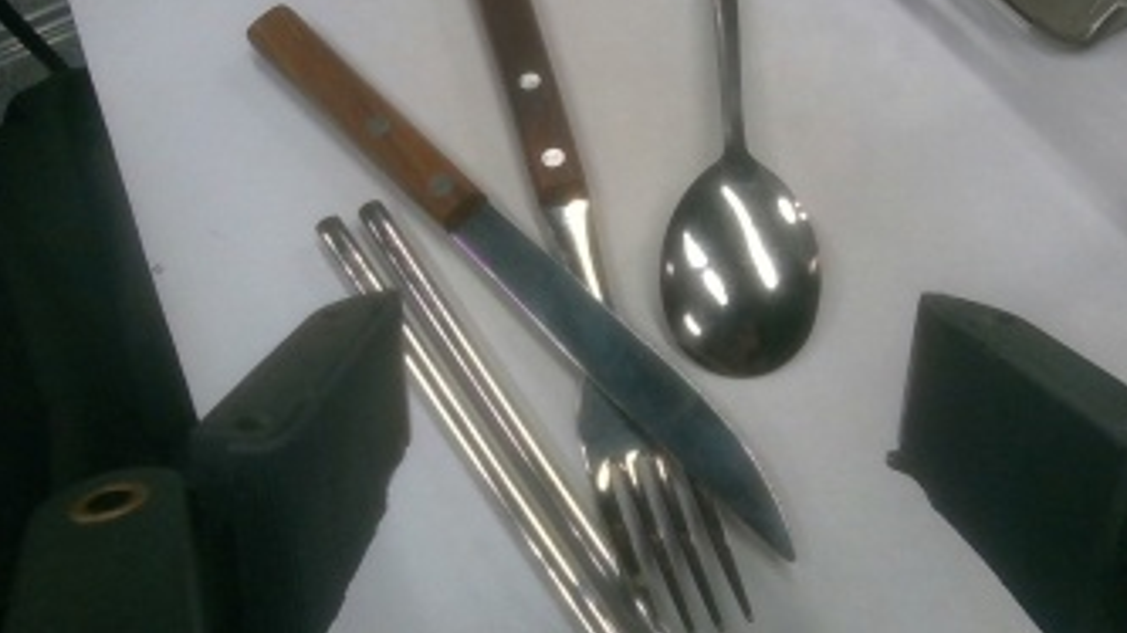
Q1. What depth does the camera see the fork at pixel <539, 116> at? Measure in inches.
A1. From the lens, the fork at pixel <539, 116> is about 7.7in away.

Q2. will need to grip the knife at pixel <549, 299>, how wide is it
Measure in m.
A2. In reality, the knife at pixel <549, 299> is 0.013m wide.

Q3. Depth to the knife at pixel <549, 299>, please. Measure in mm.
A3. The knife at pixel <549, 299> lies at roughly 176mm from the camera.

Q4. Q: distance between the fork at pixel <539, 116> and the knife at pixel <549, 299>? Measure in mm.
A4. The knife at pixel <549, 299> lies at a distance from the fork at pixel <539, 116> of about 52mm.

